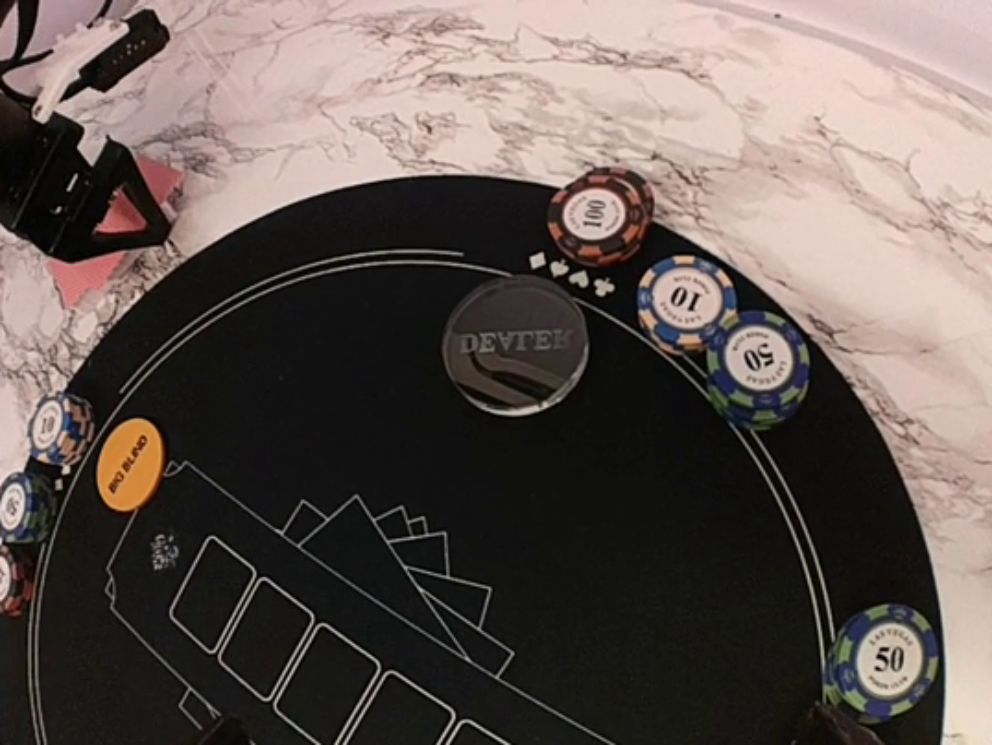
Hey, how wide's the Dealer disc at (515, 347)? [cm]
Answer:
6.1
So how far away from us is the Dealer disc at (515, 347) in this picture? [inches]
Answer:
10.1
